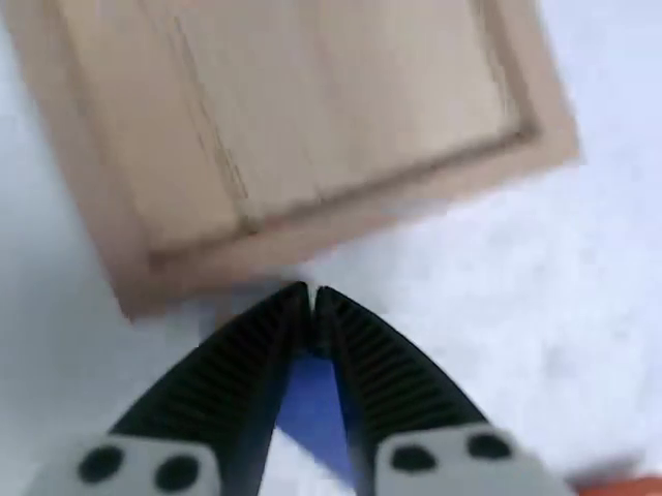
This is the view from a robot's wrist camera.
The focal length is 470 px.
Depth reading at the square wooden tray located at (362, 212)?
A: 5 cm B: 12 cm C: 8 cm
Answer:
B
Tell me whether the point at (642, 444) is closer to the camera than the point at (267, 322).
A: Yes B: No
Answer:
B
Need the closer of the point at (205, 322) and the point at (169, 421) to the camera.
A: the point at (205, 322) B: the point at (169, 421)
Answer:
B
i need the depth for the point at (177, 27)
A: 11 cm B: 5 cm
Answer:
A
